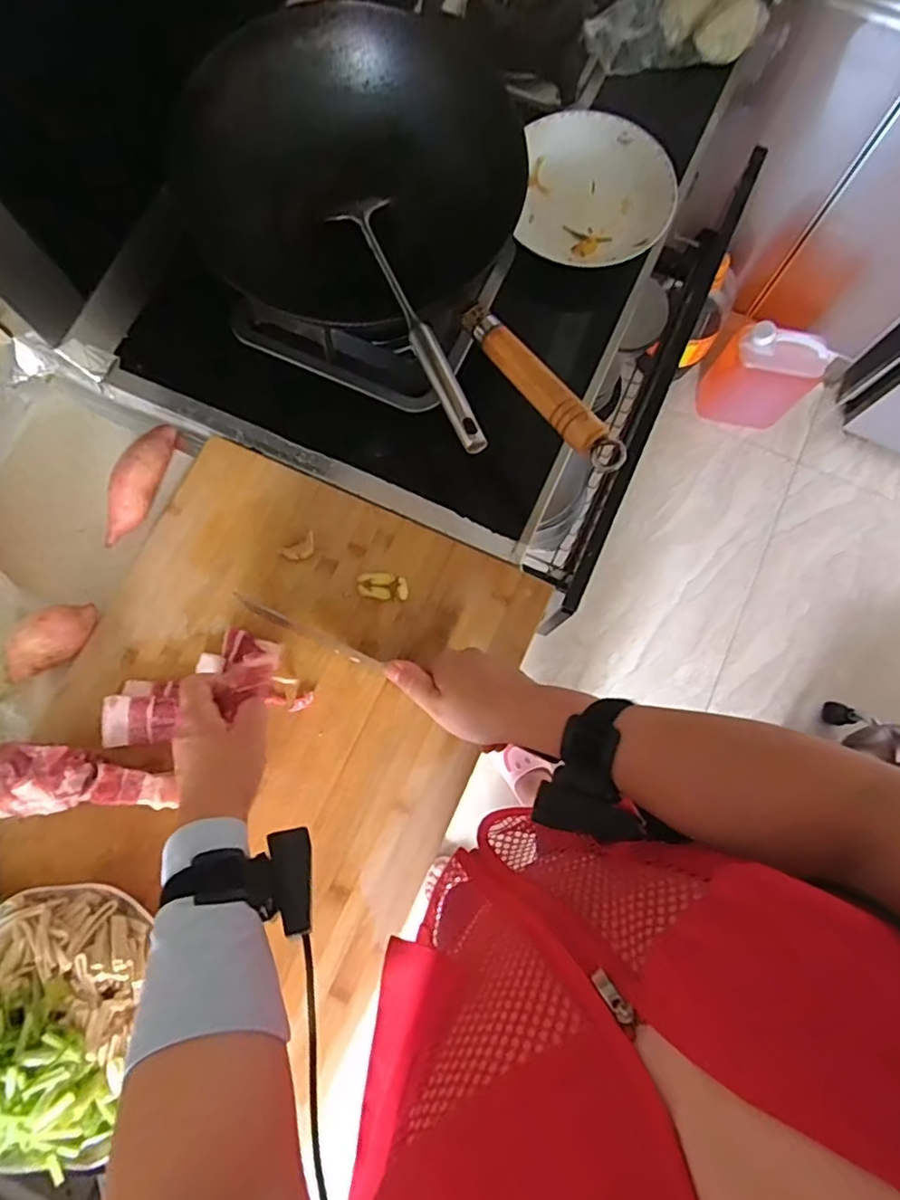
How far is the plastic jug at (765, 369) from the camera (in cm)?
139.8
